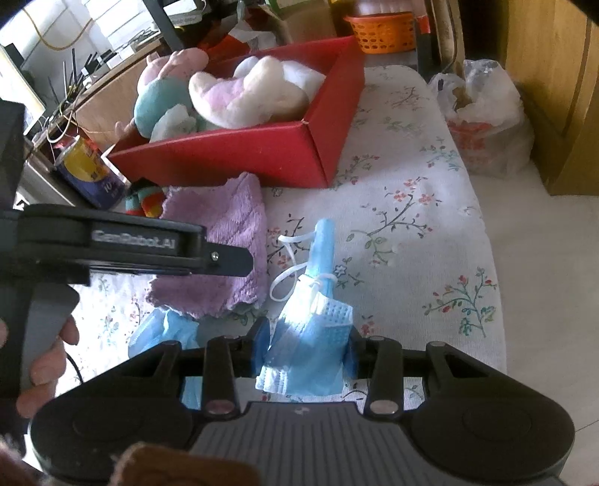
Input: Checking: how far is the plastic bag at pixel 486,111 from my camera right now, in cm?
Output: Roughly 30.5 cm from the viewpoint.
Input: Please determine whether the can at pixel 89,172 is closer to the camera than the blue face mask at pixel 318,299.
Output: No.
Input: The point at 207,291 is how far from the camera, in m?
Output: Roughly 0.193 m from the viewpoint.
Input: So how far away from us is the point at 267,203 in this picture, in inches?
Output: It's about 9.4 in away.
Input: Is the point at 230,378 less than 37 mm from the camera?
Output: No.
